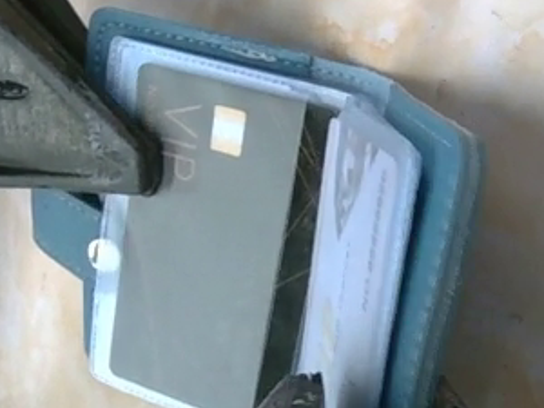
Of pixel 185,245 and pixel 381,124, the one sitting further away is pixel 185,245.
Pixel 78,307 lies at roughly 0.338 m from the camera.
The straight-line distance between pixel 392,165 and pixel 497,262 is 0.043 m.
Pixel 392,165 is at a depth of 0.125 m.
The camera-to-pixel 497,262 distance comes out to 0.154 m.
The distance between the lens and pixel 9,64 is 0.201 m.
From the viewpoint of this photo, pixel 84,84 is 0.201 m away.
